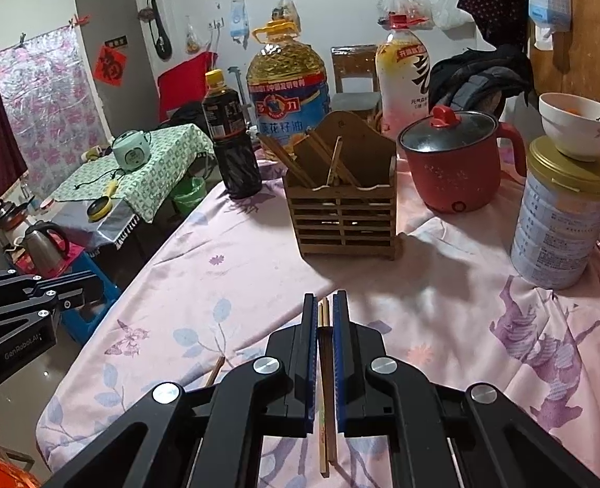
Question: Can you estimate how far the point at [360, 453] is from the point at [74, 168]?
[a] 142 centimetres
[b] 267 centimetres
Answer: b

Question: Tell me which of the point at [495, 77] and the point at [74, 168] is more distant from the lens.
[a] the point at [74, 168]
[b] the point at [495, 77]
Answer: a

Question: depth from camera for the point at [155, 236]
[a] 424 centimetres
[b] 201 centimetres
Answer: b

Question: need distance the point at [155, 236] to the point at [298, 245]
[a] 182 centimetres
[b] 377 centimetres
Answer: a

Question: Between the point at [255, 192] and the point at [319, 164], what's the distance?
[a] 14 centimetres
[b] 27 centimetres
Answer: b

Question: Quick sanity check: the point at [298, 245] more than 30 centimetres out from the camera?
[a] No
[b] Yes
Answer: b

